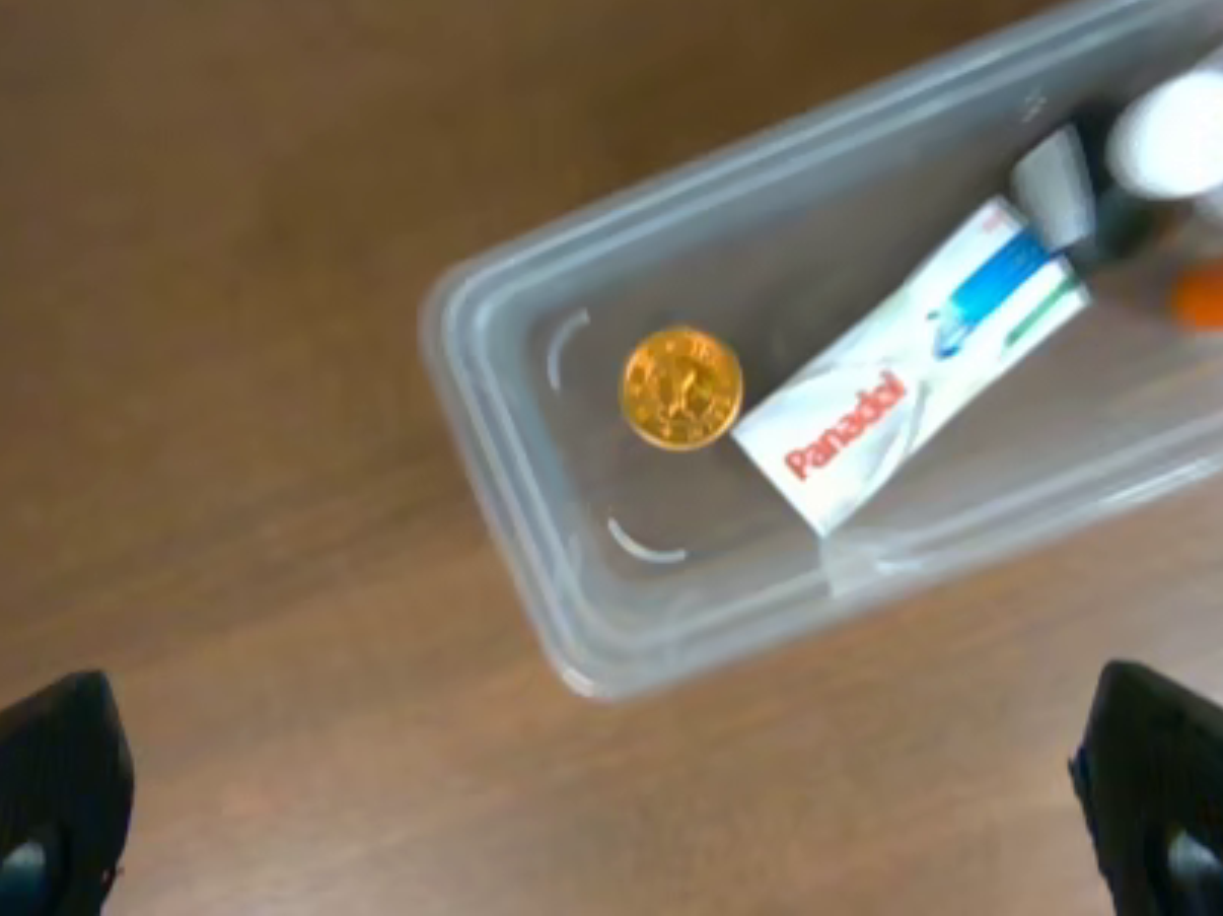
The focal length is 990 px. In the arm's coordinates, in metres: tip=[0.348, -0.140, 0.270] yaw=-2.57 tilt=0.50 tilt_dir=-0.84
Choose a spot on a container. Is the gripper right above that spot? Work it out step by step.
Container: pixel (676, 570)
Going straight down, the gripper lands at: (672, 490)
Error right in the image: about 0.002 m
Error up in the image: about -0.030 m
Image right, in the arm's axes = (cos(yaw), sin(yaw)) = (cos(-2.57), sin(-2.57)) = (-0.841, -0.541)
Image up, in the arm's axes = (-sin(yaw), cos(yaw)) = (0.541, -0.841)
Move = error right * image right + error up * image up = 0.002 * (-0.841, -0.541) + (-0.030) * (0.541, -0.841) = (-0.018, 0.024) m
Goal = tip + move = (0.348, -0.140) + (-0.018, 0.024) = (0.330, -0.116) m
Distance to move = sqrt((-0.018)^2 + 0.024^2) = 0.030 m
Lined up (within 0.02 m)? 0.030 >= 0.02, so no
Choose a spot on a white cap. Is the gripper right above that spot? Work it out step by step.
White cap: pixel (1197, 129)
Going straight down, the gripper lands at: (672, 490)
Error right in the image: about 0.137 m
Error up in the image: about 0.104 m
Image right, in the arm's axes = (cos(yaw), sin(yaw)) = (cos(-2.57), sin(-2.57)) = (-0.841, -0.541)
Image up, in the arm's axes = (-sin(yaw), cos(yaw)) = (0.541, -0.841)
Move = error right * image right + error up * image up = 0.137 * (-0.841, -0.541) + 0.104 * (0.541, -0.841) = (-0.059, -0.162) m
Goal = tip + move = (0.348, -0.140) + (-0.059, -0.162) = (0.289, -0.302) m
Distance to move = sqrt((-0.059)^2 + (-0.162)^2) = 0.172 m
Lined up (within 0.02 m)? 0.172 >= 0.02, so no
